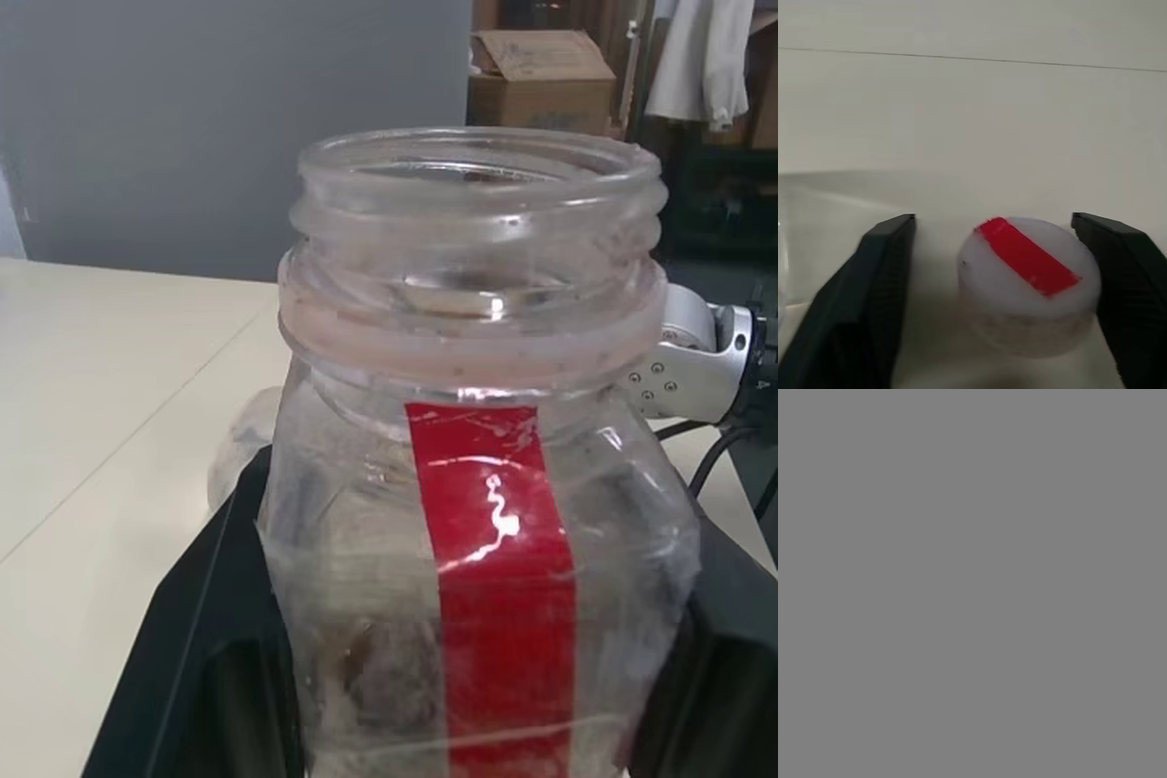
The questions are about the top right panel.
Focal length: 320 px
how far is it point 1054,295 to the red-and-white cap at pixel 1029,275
~7 millimeters.

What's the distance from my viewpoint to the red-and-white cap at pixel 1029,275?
~74 millimeters.

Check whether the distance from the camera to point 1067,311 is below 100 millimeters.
Yes.

